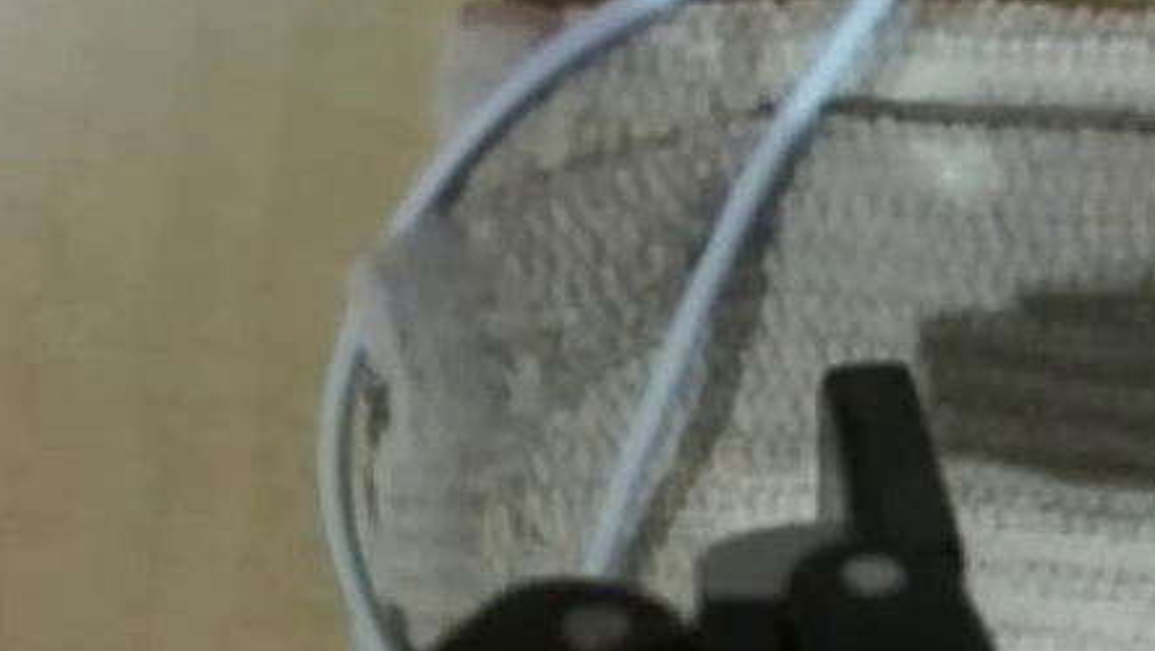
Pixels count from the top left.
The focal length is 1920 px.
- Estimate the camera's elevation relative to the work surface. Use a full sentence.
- The camera is 19 centimeters above the work surface.
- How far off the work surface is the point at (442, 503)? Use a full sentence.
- Relative to the work surface, the height of the point at (442, 503) is 2 centimeters.
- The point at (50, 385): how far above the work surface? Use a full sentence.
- Measured up from the work surface, the point at (50, 385) is at 0 centimeters.
